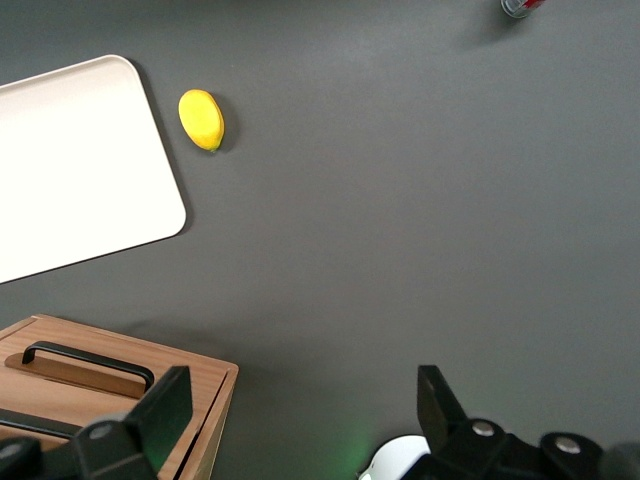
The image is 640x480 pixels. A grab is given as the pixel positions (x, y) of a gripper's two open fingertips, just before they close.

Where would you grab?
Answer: [[179, 127], [232, 118]]

